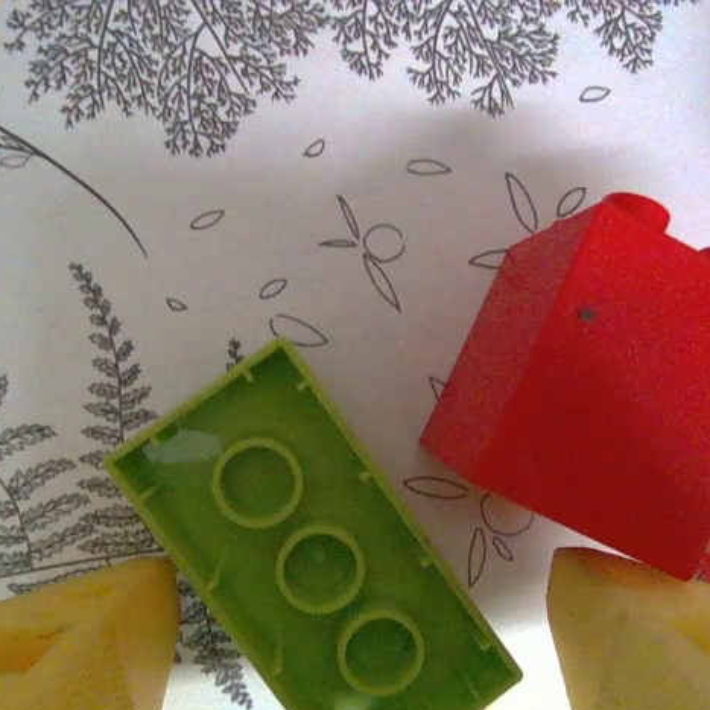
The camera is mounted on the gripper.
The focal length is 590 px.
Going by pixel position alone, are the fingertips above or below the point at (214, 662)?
The fingertips appear above the point at (214, 662) in the image.
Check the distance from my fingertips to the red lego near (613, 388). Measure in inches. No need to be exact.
My estimate: 2 inches.
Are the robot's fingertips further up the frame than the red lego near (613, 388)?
No.
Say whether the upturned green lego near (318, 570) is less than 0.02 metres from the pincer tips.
Yes
